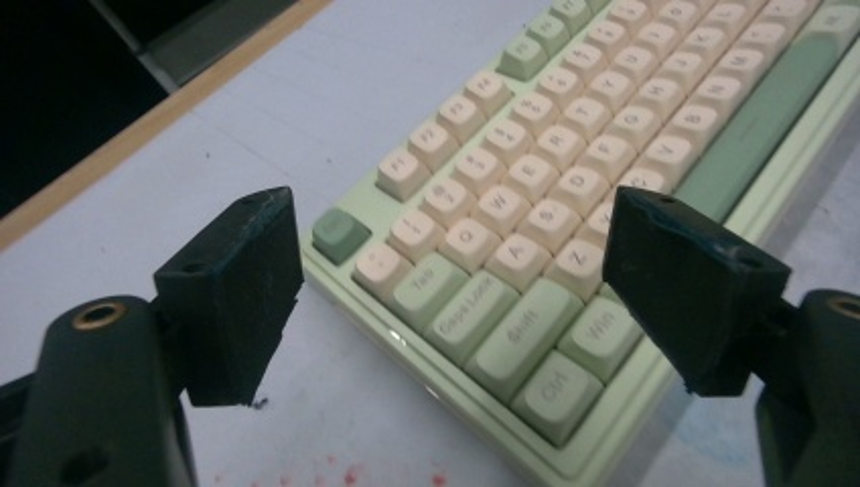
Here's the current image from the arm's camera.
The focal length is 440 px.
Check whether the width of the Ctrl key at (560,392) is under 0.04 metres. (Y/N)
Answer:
Y.
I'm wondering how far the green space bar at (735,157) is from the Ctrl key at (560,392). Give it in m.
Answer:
0.104 metres.
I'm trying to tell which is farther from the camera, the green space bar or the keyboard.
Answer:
The keyboard.
